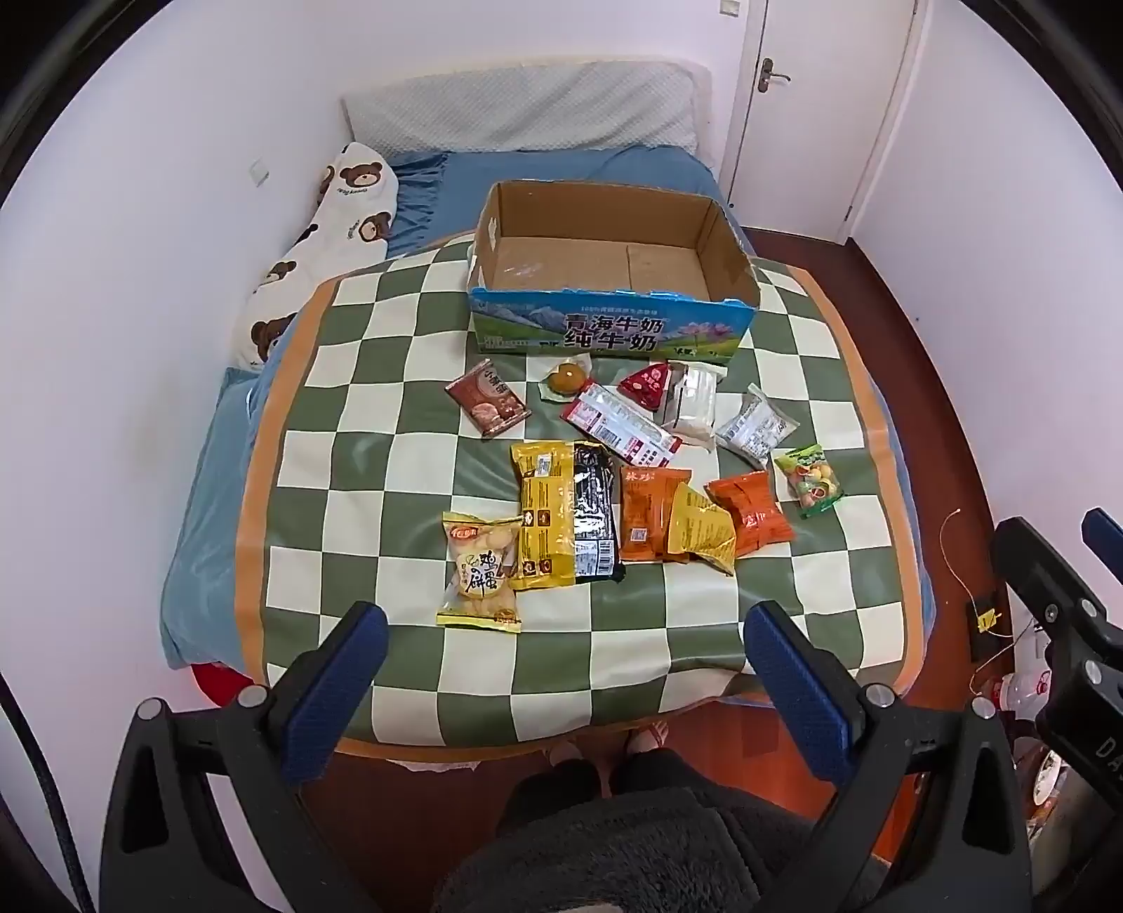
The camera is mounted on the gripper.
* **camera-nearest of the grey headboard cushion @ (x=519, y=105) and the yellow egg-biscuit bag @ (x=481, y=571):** The yellow egg-biscuit bag.
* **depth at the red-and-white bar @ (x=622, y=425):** 45.5 cm.
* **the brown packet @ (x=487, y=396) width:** 5.3 cm.
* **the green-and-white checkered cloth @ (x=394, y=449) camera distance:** 43.4 cm.
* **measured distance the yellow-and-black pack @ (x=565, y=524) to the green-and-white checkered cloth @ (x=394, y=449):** 19.7 cm.
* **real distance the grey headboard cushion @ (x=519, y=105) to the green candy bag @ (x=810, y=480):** 163.1 cm.
